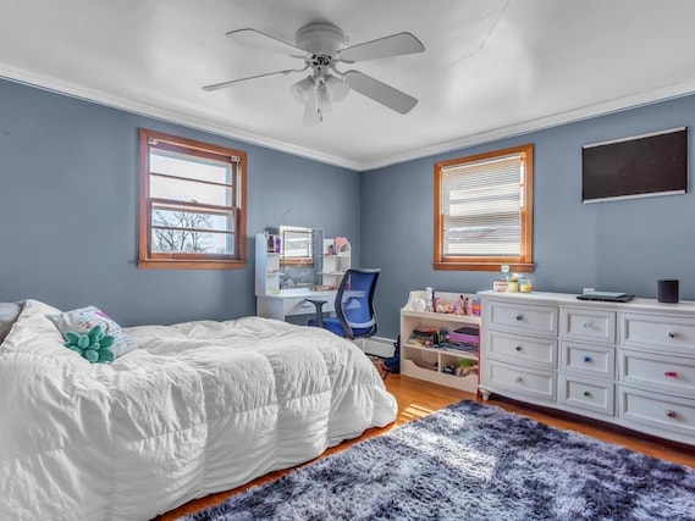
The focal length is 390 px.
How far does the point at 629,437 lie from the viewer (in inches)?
103

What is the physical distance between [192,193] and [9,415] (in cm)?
250

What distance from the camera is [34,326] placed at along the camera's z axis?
1770 millimetres

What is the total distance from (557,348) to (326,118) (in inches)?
102

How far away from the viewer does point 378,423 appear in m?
2.59

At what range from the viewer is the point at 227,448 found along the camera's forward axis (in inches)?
72.5

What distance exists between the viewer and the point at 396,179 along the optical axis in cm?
459

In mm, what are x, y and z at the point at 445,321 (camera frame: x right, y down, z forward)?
(980, 616, 3957)

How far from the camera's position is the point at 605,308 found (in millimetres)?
2672

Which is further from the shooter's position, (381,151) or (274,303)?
(381,151)

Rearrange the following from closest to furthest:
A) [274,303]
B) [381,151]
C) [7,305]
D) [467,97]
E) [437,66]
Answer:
[7,305] → [437,66] → [467,97] → [274,303] → [381,151]

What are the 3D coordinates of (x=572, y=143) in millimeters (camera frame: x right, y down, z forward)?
(1863, -975, 3305)

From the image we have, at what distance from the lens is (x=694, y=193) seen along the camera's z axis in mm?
2759

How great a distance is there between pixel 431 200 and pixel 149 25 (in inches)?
119

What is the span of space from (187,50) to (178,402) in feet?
6.42

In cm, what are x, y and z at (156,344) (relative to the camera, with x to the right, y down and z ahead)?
(-114, 50, 226)

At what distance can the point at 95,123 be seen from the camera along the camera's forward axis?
112 inches

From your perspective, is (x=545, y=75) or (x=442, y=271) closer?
(x=545, y=75)

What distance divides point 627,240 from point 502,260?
3.16 ft

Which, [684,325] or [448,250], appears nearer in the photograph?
[684,325]

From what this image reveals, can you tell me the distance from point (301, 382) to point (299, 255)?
2282mm

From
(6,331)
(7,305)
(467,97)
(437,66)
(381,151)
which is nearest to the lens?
(6,331)

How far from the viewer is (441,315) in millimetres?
3695
